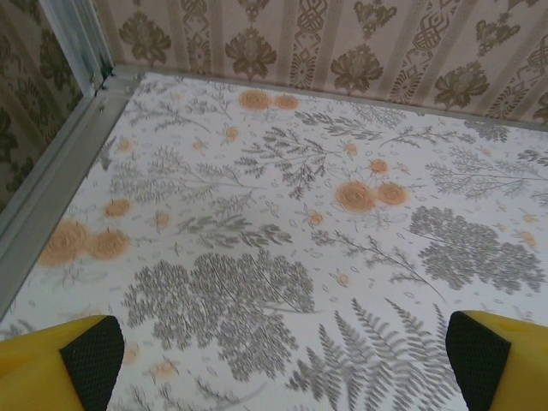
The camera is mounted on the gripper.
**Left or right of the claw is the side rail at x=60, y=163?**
Easy: left.

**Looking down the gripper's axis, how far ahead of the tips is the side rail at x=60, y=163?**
26.3 cm ahead.

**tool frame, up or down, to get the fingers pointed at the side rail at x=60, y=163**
It's down in the gripper's frame.

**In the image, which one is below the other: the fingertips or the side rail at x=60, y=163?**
In the image, the fingertips are below the side rail at x=60, y=163.

